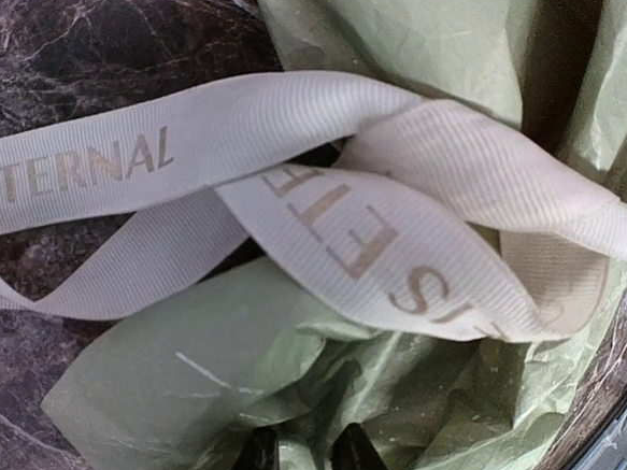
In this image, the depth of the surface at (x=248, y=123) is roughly 5.5 cm.
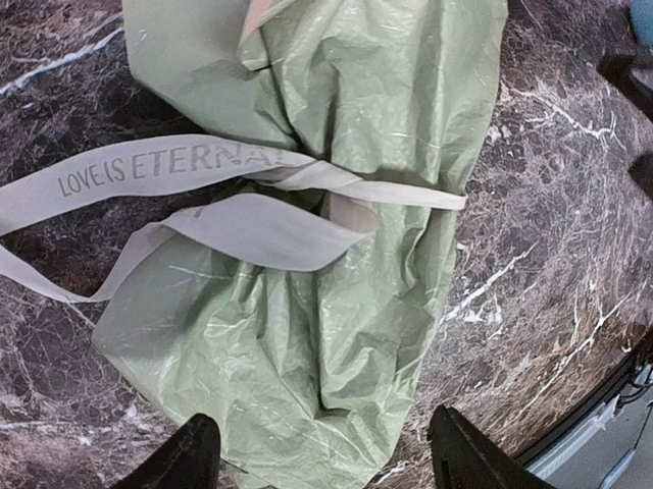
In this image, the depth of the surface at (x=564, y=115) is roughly 24.0 cm.
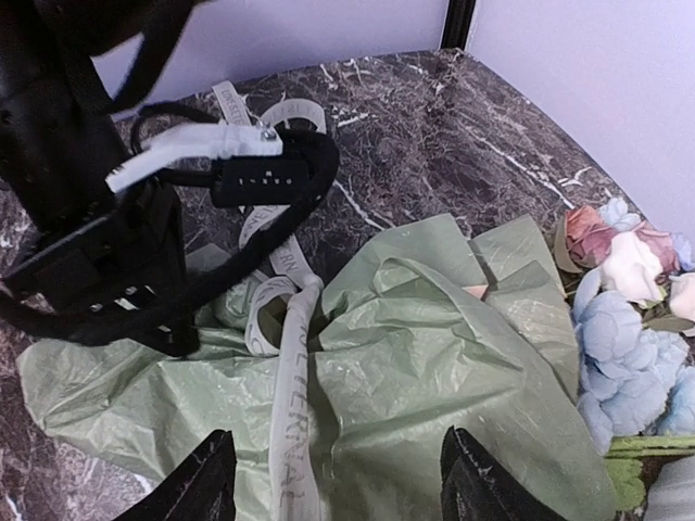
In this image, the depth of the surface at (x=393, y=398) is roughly 14.7 cm.
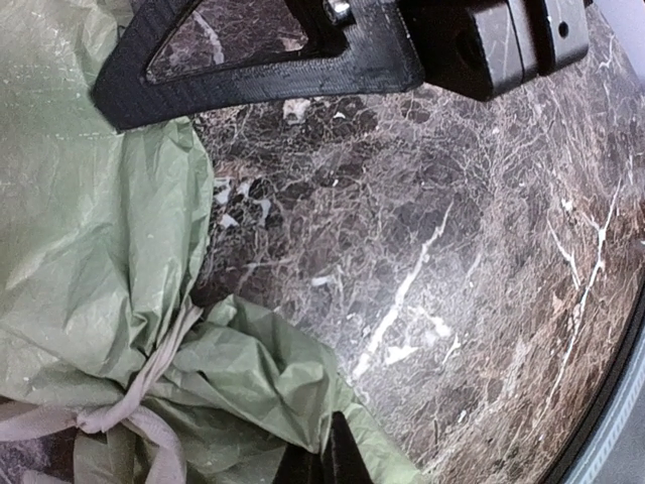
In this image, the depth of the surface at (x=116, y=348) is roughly 7.6 cm.
